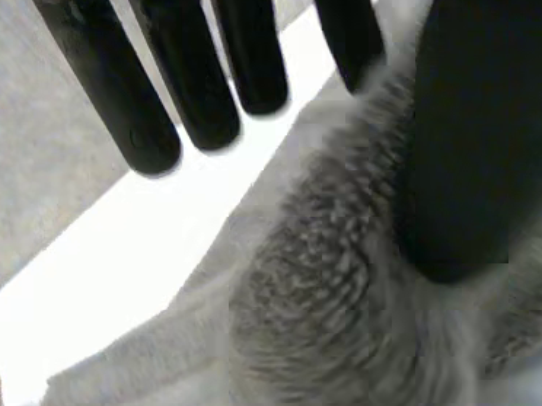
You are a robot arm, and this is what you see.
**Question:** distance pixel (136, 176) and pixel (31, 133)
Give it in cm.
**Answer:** Around 11.5 cm

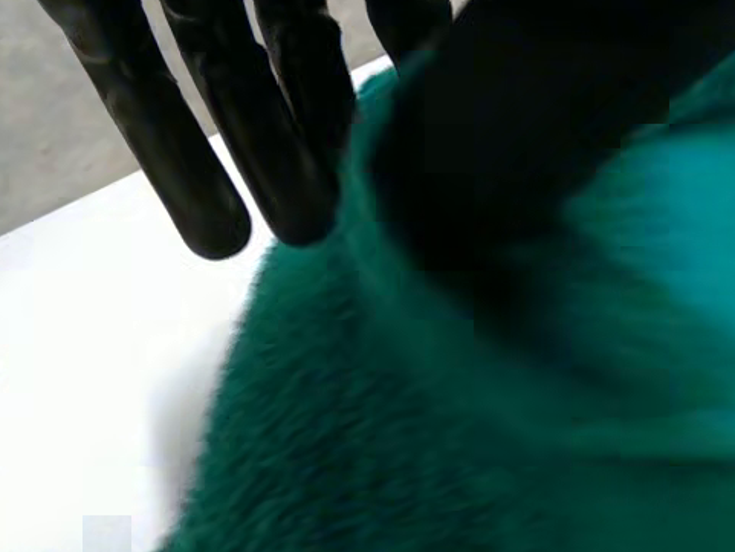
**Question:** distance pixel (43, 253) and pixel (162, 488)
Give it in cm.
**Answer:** Around 31.5 cm

